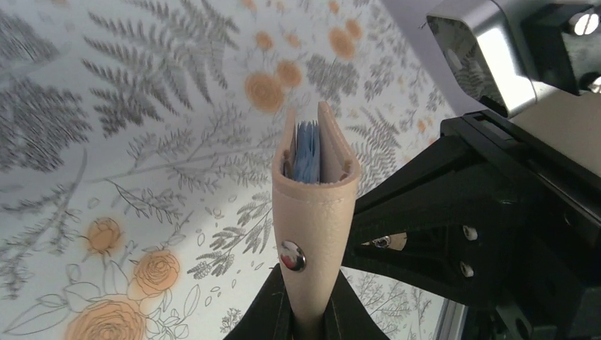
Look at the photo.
[request] I need to know: is the surface at column 65, row 105 nearer the camera than the surface at column 392, row 37 is? (Y/N)
[reply] Y.
[request] Which lies at the greater depth: the surface at column 154, row 321 or the surface at column 431, row 167? Answer in a sentence.
[reply] From the camera's viewpoint, the farther of the surface at column 154, row 321 and the surface at column 431, row 167 is the surface at column 154, row 321.
[request] How far into the scene is the surface at column 111, row 231, counting from the camera? A rough figure will do. Answer in a sentence.
[reply] The surface at column 111, row 231 sits 0.19 meters from the camera.
